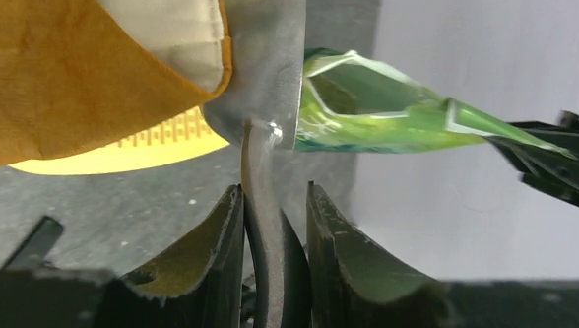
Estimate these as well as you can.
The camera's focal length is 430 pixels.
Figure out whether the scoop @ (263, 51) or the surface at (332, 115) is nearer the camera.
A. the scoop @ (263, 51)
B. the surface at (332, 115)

A

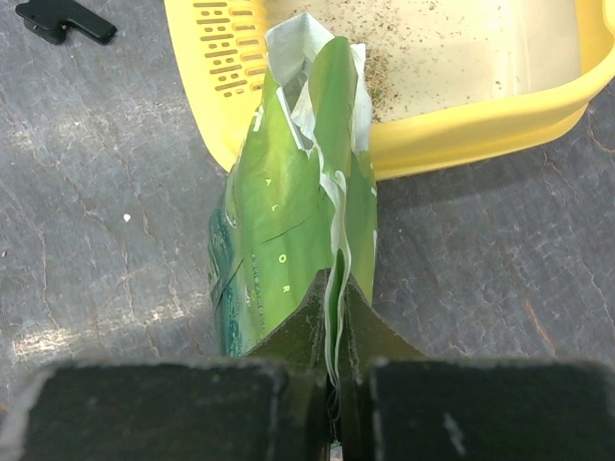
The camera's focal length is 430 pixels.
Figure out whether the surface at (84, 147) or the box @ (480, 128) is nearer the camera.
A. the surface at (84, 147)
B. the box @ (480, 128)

B

